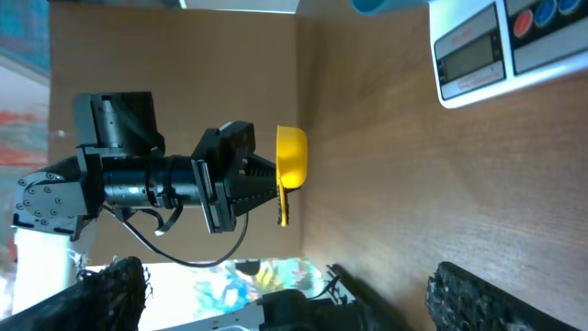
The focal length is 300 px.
In the depth comparison of the point at (109, 142) and the point at (267, 298), the closer one is the point at (109, 142).
The point at (203, 39) is at a depth of 97.0 cm.
Out of the point at (334, 67) and the point at (291, 85), the one further from the camera is the point at (291, 85).
